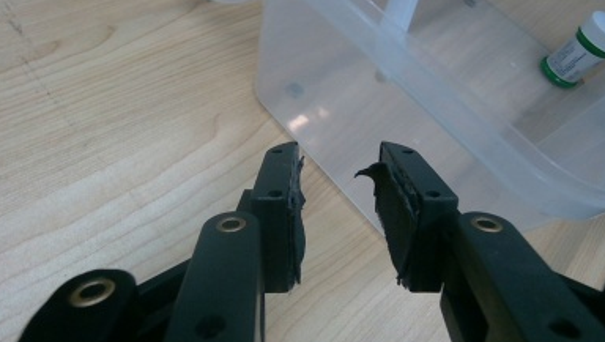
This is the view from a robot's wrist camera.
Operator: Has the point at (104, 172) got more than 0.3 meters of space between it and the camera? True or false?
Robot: false
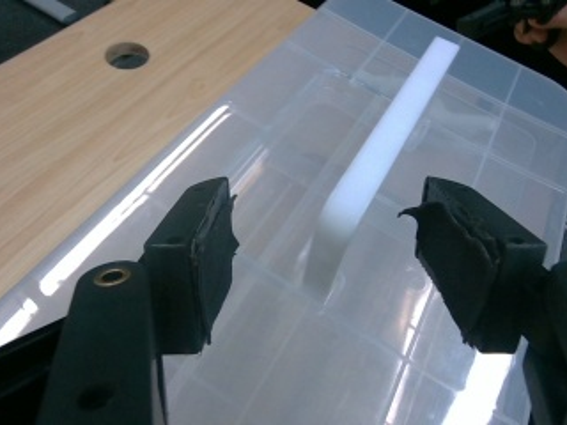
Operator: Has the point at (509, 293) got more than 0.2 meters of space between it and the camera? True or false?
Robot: false
